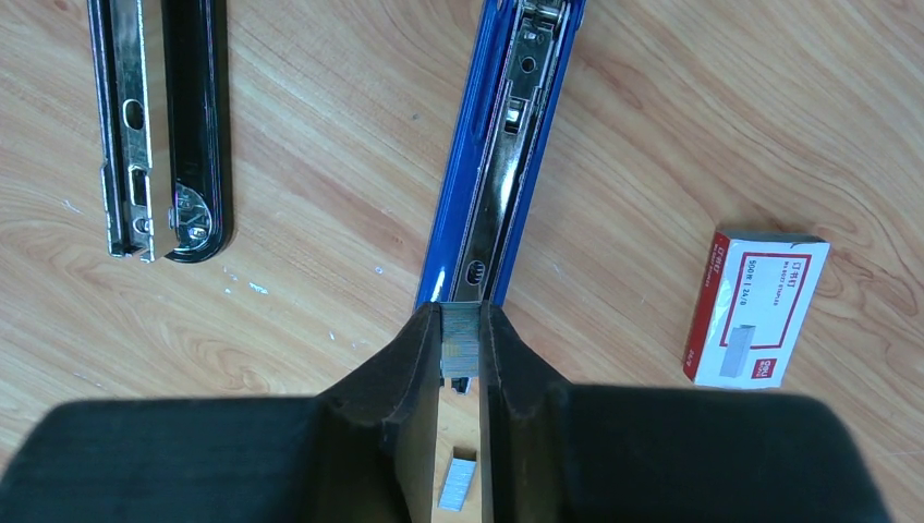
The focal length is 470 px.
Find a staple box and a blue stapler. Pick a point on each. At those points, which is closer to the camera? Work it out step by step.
Staple box: pixel (765, 266), depth ≈ 18.3 cm
Blue stapler: pixel (527, 27), depth ≈ 13.7 cm
Comparison: 13.7 < 18.3
Closer to the camera: blue stapler
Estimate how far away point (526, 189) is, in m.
0.16
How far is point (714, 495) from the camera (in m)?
0.03
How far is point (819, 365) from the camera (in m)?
0.22
